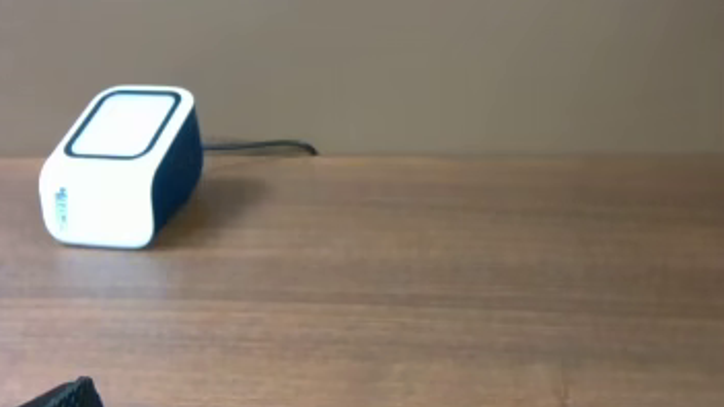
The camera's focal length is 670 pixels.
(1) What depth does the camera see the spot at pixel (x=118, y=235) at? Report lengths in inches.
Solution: 20.0 inches
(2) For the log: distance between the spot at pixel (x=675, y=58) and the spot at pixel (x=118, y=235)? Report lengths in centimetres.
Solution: 48.4 centimetres
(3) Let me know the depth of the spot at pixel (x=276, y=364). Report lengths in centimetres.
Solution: 38.9 centimetres
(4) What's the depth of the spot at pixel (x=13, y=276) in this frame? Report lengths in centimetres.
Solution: 49.1 centimetres
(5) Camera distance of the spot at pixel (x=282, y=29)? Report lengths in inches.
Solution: 23.6 inches
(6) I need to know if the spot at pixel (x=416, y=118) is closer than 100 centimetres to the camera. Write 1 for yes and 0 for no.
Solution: 1
